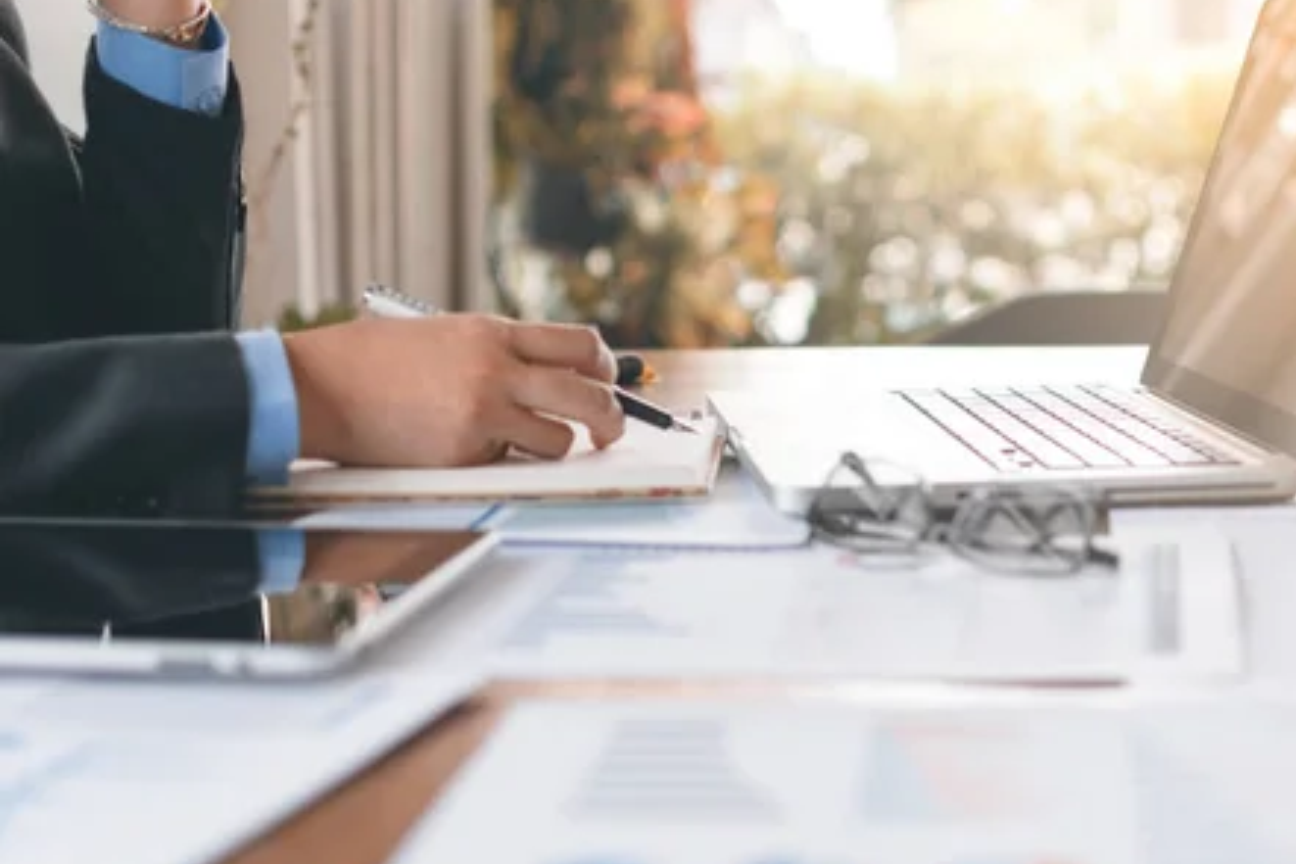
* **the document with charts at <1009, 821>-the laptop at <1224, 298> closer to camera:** the document with charts
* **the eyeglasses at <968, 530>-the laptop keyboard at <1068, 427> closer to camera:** the eyeglasses
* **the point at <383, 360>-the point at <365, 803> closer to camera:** the point at <365, 803>
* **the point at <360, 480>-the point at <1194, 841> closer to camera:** the point at <1194, 841>
